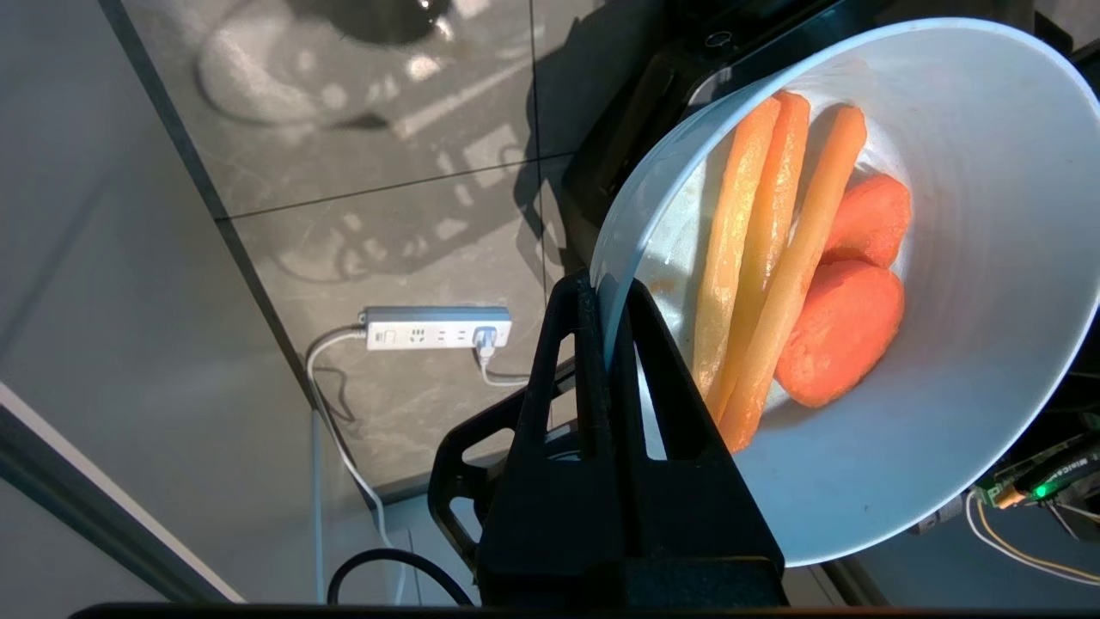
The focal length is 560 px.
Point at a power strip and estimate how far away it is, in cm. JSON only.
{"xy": [402, 327], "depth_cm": 80.3}
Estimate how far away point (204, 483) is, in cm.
38.9
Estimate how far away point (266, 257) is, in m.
0.690
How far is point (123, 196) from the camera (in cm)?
37.4
